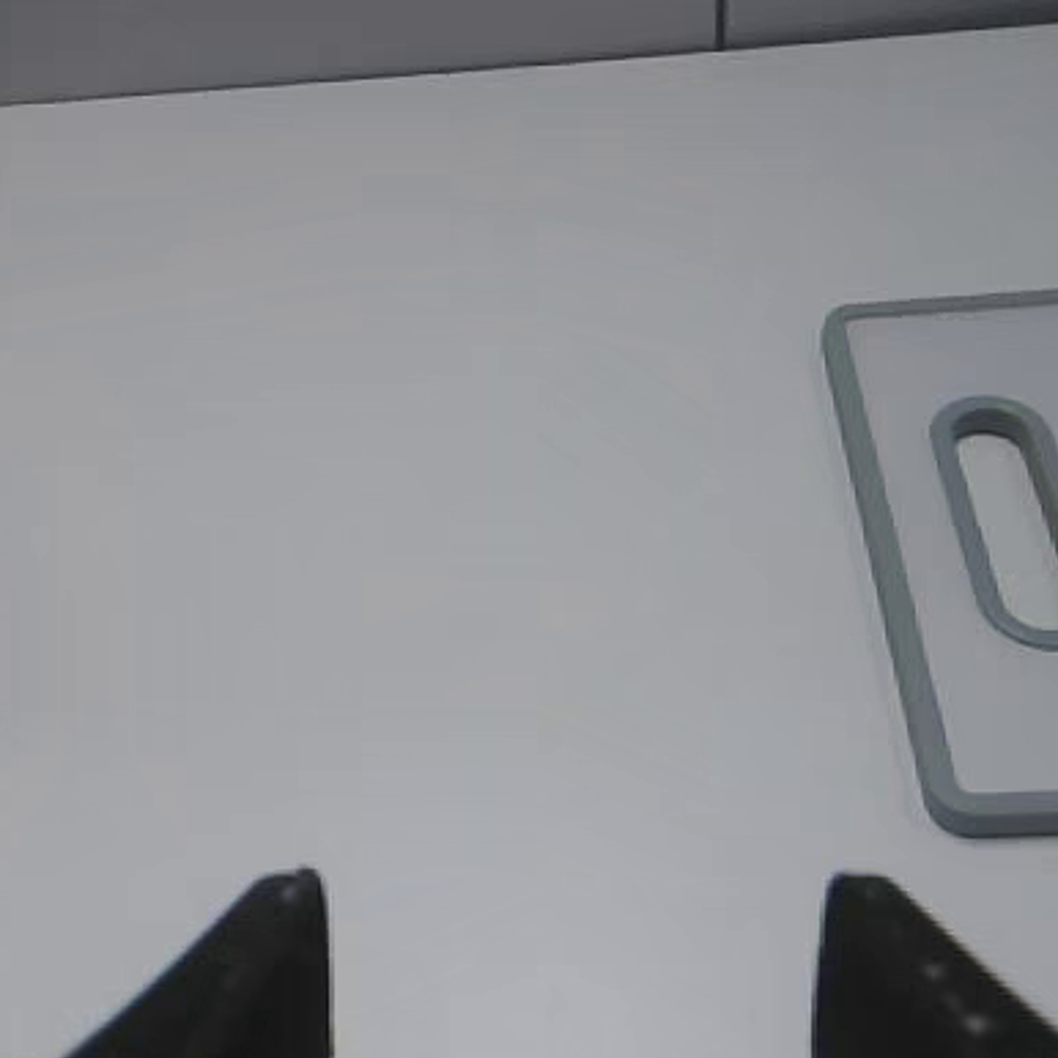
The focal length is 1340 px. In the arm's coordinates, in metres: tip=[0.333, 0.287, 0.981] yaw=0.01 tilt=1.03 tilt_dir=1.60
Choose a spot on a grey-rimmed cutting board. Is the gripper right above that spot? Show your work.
Grey-rimmed cutting board: at (886, 587)
Spot straight below the gripper: below the picture
Error right in the picture ≈ 0.096 m
Error up in the picture ≈ 0.224 m
Picture right, in the arm's axes = (cos(yaw), sin(yaw)) = (cos(0.01), sin(0.01)) = (1.000, 0.010)
Picture up, in the arm's axes = (-sin(yaw), cos(yaw)) = (-0.010, 1.000)
Move = error right × picture right + error up × picture up = 0.096 × (1.000, 0.010) + 0.224 × (-0.010, 1.000) = (0.094, 0.225) m
Target = tip + move = (0.333, 0.287) + (0.094, 0.225) = (0.427, 0.512) m
Length of the move = √(0.094² + 0.225²) = 0.244 m
Lined up (within 0.02 m)? 0.244 ≥ 0.02, so no
